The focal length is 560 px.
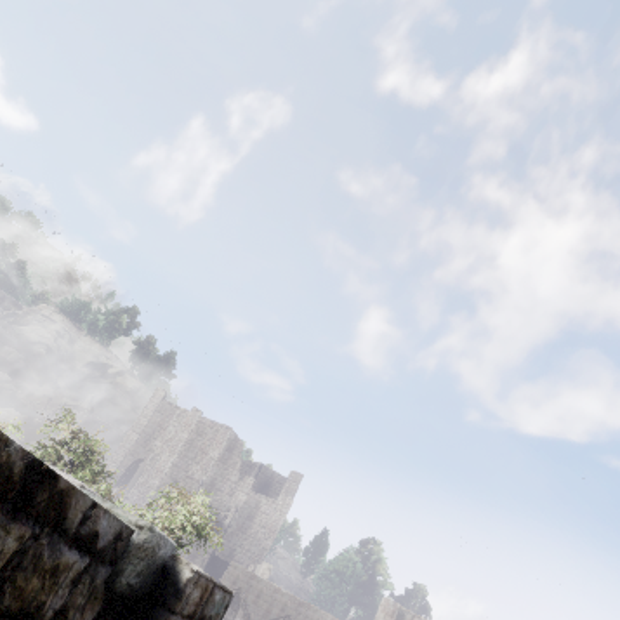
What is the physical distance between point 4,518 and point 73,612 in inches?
45.8

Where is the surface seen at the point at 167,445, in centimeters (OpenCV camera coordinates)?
(-1662, 1594, 6396)

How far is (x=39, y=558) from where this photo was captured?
3018 millimetres

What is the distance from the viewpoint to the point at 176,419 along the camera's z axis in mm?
65516

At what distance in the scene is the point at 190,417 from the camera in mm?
65416

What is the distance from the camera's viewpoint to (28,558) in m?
2.94

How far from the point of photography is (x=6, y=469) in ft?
8.62

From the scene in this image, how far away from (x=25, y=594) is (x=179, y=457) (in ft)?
210

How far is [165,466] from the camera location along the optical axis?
6255cm

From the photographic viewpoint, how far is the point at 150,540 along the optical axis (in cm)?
394

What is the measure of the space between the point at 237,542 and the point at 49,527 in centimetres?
6264

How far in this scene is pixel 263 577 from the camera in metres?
42.3

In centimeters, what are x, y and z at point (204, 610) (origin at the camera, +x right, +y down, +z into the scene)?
(-90, 255, 462)

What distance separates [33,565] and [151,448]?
64.6m

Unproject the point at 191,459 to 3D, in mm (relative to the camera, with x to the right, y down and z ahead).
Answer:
(-13734, 17469, 63655)

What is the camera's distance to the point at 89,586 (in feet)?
11.6

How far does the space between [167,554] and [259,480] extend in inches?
2830
